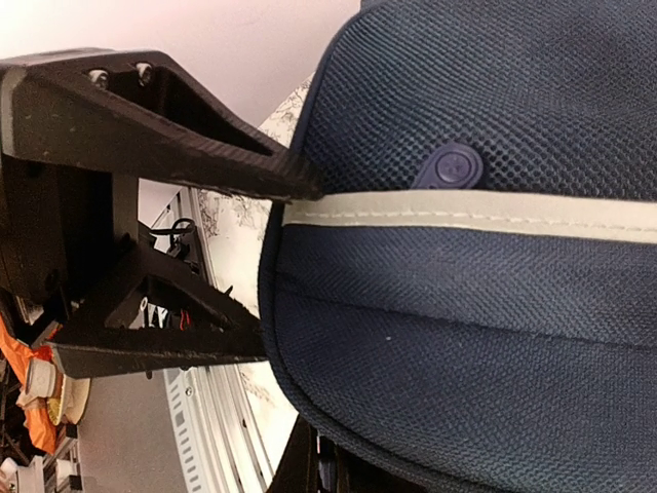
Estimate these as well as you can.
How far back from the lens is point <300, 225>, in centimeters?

Close to 8.8 cm.

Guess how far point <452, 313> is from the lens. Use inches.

Around 2.7 in.

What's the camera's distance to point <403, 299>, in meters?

I'd say 0.075 m.

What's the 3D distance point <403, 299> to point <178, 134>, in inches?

My estimate is 2.4 in.

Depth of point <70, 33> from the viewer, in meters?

Depth: 0.327 m.

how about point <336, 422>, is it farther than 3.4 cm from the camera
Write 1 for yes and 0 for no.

1

